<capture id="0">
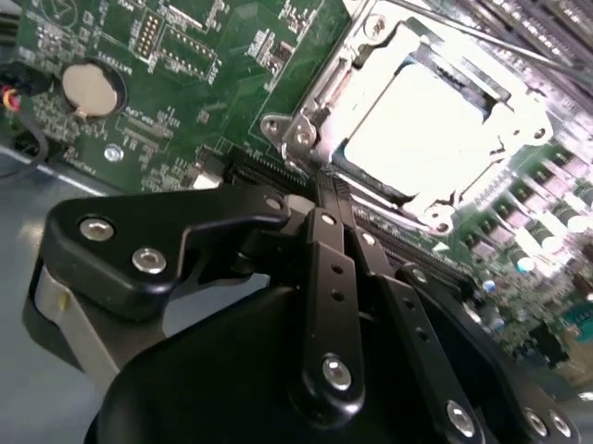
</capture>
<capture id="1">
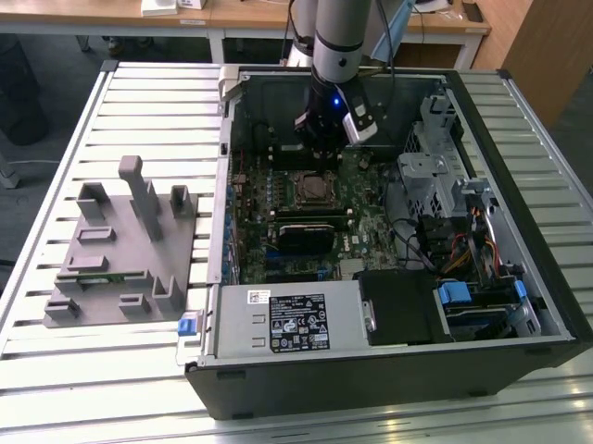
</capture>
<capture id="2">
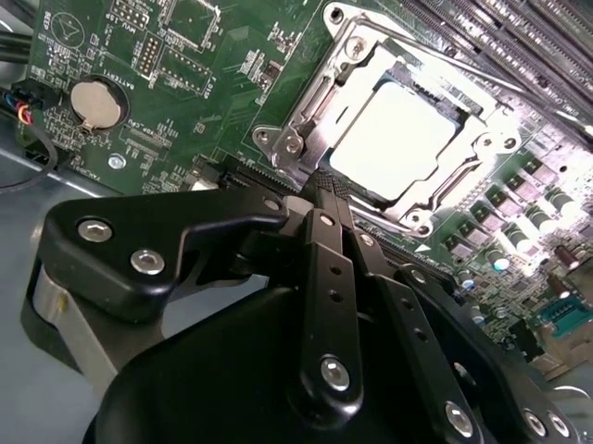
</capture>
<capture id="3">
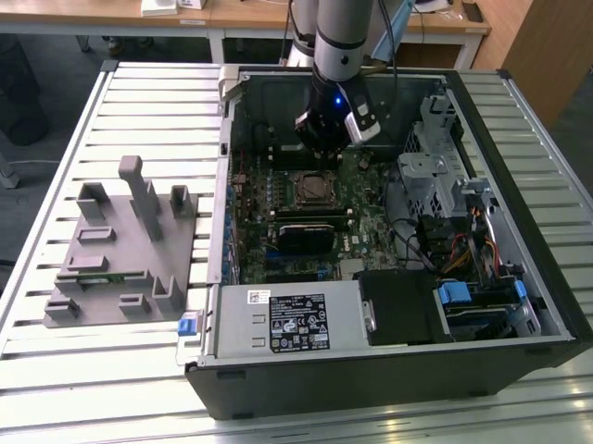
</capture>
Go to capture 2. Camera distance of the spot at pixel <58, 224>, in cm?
Measured from the camera, the spot at pixel <58, 224> is 6.9cm away.
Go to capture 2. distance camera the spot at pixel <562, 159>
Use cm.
The range from the camera to the spot at pixel <562, 159> is 16.5cm.
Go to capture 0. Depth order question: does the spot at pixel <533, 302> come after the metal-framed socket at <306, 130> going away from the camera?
yes
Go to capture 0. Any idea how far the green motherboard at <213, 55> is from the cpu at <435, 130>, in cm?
The distance separating the green motherboard at <213, 55> and the cpu at <435, 130> is roughly 8.9cm.
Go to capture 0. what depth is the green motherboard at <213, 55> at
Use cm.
By my estimate, the green motherboard at <213, 55> is 13.5cm from the camera.
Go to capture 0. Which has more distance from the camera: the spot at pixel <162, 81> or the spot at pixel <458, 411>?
Out of the spot at pixel <458, 411> and the spot at pixel <162, 81>, the one further from the camera is the spot at pixel <162, 81>.
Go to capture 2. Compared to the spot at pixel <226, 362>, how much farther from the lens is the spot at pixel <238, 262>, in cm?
Along the optical axis, the spot at pixel <238, 262> is offset behind the spot at pixel <226, 362> by 4.2cm.
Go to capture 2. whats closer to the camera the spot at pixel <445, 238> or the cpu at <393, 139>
Of the spot at pixel <445, 238> and the cpu at <393, 139>, the shallower in depth is the cpu at <393, 139>.
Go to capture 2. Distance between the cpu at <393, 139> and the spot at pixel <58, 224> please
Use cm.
The segment joining the cpu at <393, 139> and the spot at pixel <58, 224> has a length of 12.6cm.
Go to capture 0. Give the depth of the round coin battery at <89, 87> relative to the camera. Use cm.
The distance from the camera to the round coin battery at <89, 87> is 13.7cm.
